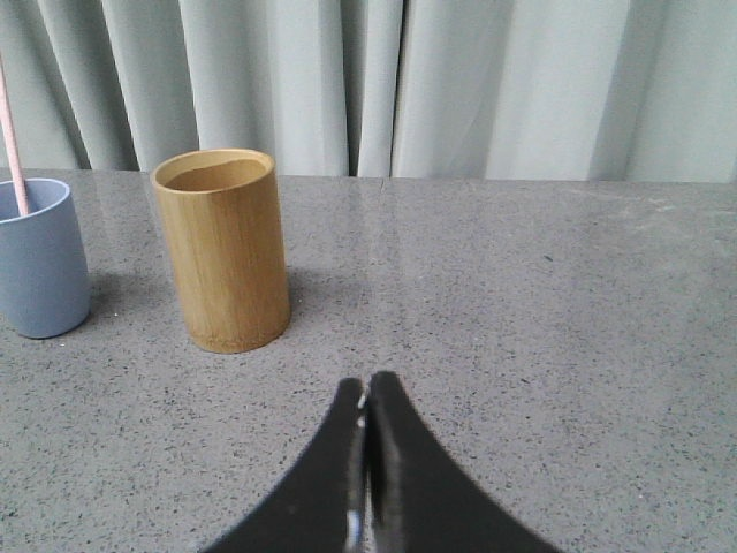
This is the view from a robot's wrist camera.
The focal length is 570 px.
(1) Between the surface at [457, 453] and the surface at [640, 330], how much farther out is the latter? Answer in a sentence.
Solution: From the viewpoint, the surface at [640, 330] is farther than the surface at [457, 453] by approximately 9.7 centimetres.
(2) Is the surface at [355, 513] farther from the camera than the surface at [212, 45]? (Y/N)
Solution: N
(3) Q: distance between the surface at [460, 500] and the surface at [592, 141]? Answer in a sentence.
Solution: Measured in 3D, the distance from the surface at [460, 500] to the surface at [592, 141] is 66.0 centimetres.
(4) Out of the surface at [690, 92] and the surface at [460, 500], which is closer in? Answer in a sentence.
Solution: The surface at [690, 92] and the surface at [460, 500] differ in depth, and the closer of them is the surface at [460, 500].
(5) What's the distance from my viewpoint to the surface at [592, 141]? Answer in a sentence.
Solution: Seen from the camera, the surface at [592, 141] lies at a depth of 65.6 centimetres.
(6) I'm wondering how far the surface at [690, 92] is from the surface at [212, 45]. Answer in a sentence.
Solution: The 3D distance between the surface at [212, 45] and the surface at [690, 92] comes to 54.3 centimetres.
